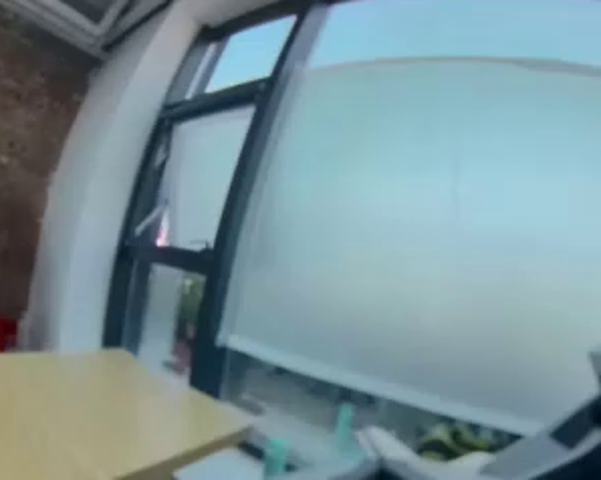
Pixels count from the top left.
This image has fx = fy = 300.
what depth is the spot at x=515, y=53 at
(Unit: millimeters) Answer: 935 mm.
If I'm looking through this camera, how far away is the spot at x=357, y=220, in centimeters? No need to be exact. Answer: Estimated at 107 cm.
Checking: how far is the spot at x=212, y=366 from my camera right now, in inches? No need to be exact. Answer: It's roughly 48 in from the lens.
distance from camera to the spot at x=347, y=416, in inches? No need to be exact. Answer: Estimated at 41 in.
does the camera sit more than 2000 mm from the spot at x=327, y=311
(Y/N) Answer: N
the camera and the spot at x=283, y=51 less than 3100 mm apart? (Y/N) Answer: Y
